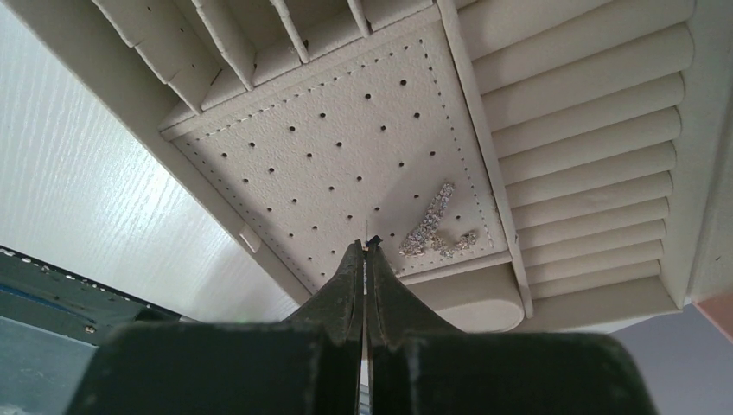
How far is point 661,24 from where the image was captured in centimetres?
10.3

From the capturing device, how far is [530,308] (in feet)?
0.597

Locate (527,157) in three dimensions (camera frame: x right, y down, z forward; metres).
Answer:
(0.058, -0.018, 0.136)

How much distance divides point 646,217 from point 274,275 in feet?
0.519

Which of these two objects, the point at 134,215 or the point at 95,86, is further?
the point at 134,215

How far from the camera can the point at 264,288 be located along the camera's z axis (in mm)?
320

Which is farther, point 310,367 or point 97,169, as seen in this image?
point 97,169

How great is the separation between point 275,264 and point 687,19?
16.5 cm

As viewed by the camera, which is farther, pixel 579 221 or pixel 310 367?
pixel 579 221

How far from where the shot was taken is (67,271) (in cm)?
31.9

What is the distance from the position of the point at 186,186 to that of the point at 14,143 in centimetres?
18.7

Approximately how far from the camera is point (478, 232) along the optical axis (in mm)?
154

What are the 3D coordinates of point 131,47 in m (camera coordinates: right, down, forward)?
(-0.074, -0.050, 0.114)

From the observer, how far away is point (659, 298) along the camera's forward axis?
0.558 ft

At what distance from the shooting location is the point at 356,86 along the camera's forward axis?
0.373ft

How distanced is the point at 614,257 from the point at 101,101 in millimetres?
207

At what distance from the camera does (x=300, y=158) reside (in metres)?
0.133

